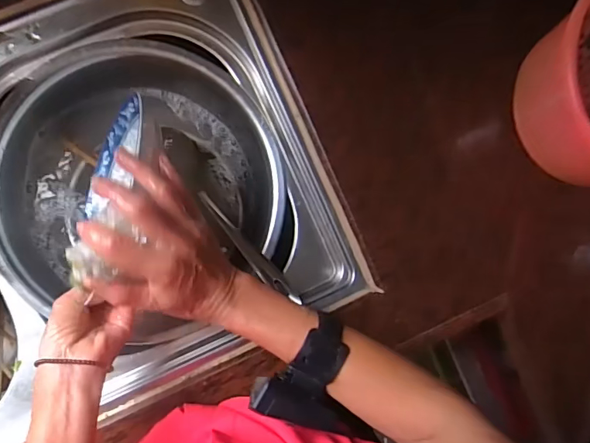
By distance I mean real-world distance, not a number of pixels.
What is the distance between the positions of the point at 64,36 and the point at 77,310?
11.68 inches

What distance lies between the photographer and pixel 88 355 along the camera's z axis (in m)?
0.360

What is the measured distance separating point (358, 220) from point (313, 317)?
16.7 centimetres

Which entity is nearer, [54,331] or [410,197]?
[54,331]

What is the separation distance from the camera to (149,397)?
46.8 centimetres

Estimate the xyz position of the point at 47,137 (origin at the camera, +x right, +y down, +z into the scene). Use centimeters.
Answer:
(-28.9, -9.7, 53.5)

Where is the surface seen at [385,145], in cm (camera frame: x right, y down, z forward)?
(9.7, -8.1, 53.8)

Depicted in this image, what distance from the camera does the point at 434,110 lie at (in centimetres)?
55.0

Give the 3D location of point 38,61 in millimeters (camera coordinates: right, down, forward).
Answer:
(-270, -167, 488)

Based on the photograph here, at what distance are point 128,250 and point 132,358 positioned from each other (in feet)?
0.712

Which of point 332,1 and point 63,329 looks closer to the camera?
point 63,329

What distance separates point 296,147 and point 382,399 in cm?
28.2

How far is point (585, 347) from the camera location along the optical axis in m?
0.562

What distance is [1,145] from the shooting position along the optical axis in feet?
1.597

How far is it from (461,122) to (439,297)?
197 millimetres

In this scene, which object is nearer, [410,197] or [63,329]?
[63,329]

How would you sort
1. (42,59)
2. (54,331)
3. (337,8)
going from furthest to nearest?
(337,8), (42,59), (54,331)

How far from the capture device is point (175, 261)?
0.340 m

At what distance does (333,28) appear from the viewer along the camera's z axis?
1.759ft

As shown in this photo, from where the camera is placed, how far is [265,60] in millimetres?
525

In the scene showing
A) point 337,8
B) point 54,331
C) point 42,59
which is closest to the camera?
point 54,331

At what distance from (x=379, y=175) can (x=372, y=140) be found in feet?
0.126

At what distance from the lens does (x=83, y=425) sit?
341 mm
